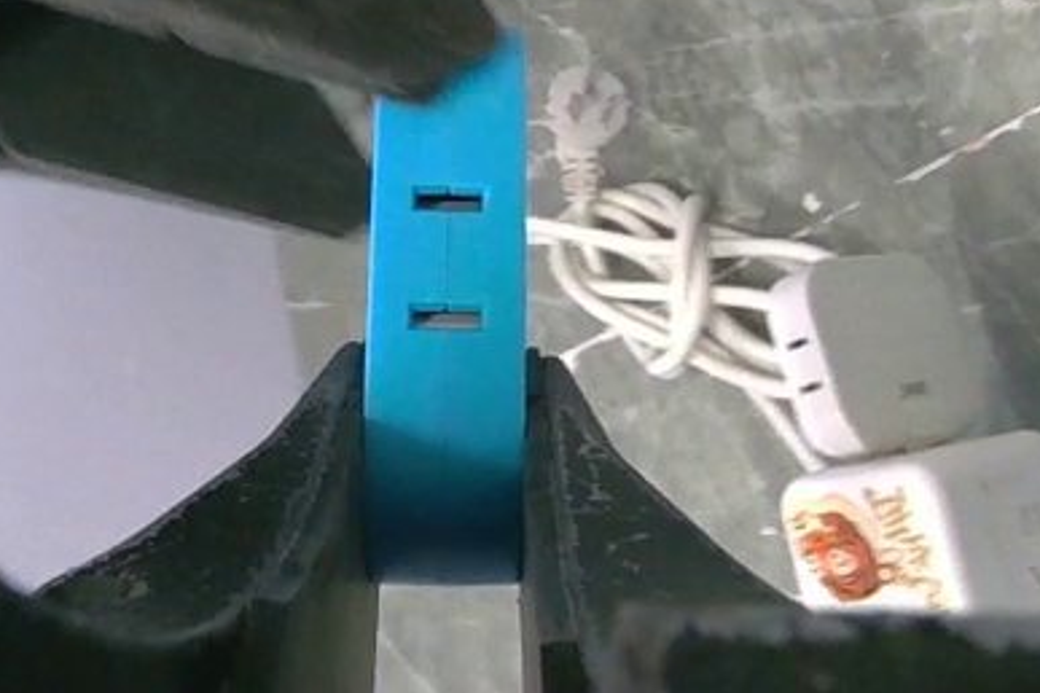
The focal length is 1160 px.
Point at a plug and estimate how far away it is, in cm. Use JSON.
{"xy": [447, 253], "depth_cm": 12.1}
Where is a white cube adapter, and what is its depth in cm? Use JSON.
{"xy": [920, 530], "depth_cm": 28.7}
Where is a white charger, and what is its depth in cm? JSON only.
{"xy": [882, 345], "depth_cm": 33.2}
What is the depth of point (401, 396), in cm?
11.6
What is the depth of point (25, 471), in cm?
67.9
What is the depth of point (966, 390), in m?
0.345
